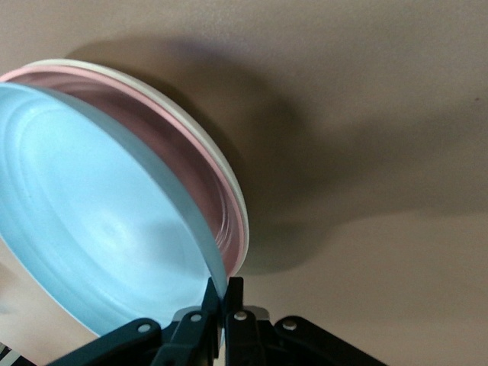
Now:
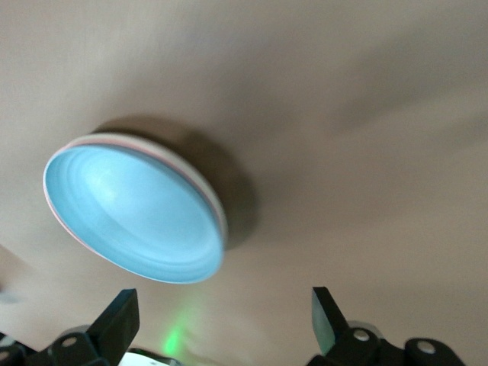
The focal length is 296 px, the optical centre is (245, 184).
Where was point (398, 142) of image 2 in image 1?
out of view
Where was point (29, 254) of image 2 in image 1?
[7, 258]
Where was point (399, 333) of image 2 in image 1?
out of view
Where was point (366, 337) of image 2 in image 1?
on the gripper
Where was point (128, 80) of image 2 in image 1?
out of view
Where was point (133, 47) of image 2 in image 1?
out of view
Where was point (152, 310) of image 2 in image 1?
hidden
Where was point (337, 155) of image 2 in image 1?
[471, 80]
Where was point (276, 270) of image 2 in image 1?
[320, 299]
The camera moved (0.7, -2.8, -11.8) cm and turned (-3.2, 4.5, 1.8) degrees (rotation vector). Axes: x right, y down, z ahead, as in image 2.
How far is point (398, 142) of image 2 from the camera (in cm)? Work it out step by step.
Match in image 1: out of view, so can't triangulate
Depth by eye ≈ 22.3 cm
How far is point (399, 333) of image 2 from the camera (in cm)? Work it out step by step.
Match in image 1: out of view, so can't triangulate
Depth by eye ≈ 37.7 cm
